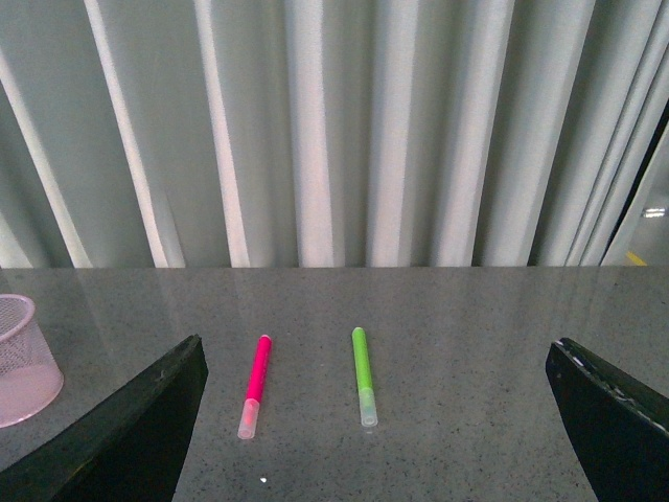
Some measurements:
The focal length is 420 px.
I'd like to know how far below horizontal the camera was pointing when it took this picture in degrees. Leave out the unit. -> 28
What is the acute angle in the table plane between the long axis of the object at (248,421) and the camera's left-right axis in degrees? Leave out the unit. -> 90
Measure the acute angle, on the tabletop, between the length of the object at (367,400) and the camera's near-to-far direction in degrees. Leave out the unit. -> 2
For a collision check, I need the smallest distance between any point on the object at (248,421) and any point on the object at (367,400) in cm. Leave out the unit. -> 9.7
